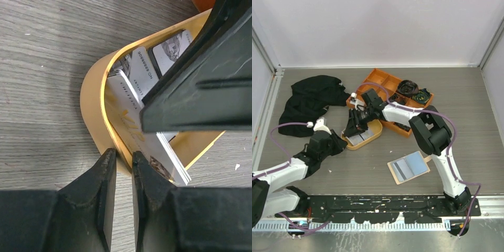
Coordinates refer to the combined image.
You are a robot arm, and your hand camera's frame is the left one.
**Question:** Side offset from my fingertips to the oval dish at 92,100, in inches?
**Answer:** Left: 0.7 inches.

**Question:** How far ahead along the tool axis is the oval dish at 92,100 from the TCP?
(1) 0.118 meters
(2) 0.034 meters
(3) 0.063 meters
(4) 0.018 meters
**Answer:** (4) 0.018 meters

